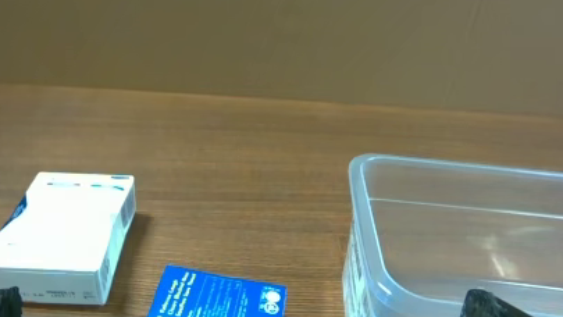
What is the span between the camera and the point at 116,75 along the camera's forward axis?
60.1 centimetres

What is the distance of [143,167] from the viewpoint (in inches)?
17.78

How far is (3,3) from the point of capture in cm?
54.5

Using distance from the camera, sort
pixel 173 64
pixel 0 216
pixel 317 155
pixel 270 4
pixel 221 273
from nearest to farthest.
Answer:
pixel 221 273
pixel 0 216
pixel 317 155
pixel 270 4
pixel 173 64

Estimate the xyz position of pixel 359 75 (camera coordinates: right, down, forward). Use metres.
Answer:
(0.103, -0.111, 0.616)

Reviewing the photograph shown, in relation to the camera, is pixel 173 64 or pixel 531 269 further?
pixel 173 64

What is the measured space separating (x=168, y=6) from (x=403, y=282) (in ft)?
1.389

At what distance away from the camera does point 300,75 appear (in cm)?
61.3

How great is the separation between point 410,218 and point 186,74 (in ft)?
1.269

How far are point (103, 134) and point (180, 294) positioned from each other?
11.41 inches

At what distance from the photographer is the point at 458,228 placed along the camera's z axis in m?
0.335

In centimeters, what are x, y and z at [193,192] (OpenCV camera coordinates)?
(-8.3, 3.2, 42.3)

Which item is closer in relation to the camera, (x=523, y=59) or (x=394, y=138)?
(x=394, y=138)

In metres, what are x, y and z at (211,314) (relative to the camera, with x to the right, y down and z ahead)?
(-0.041, 0.092, 0.263)

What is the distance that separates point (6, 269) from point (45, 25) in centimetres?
40.5

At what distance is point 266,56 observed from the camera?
1.959ft

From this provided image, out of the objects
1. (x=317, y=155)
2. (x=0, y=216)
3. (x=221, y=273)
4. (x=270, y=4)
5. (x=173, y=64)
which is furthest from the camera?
(x=173, y=64)

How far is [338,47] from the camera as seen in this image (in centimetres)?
59.4

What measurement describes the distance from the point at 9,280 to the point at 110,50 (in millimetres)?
386

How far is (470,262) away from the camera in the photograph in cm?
35.3

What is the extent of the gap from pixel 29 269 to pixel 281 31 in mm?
418

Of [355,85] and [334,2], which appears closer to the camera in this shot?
[334,2]

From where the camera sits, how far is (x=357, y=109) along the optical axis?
25.11 inches
